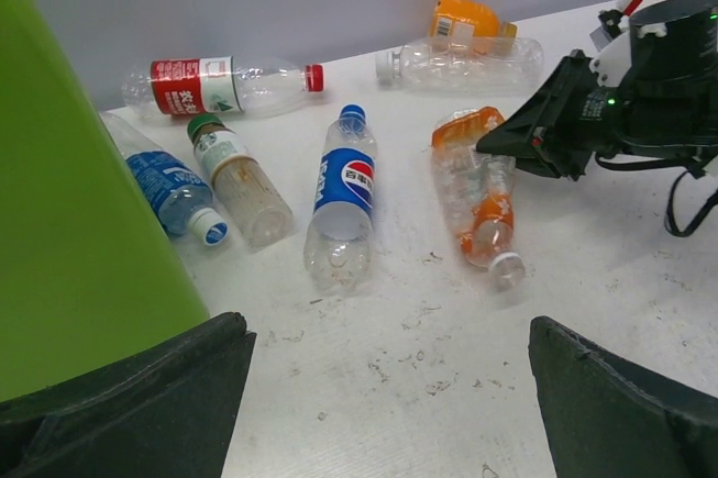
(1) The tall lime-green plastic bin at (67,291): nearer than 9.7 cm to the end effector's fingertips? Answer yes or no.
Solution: no
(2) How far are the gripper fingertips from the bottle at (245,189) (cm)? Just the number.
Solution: 35.7
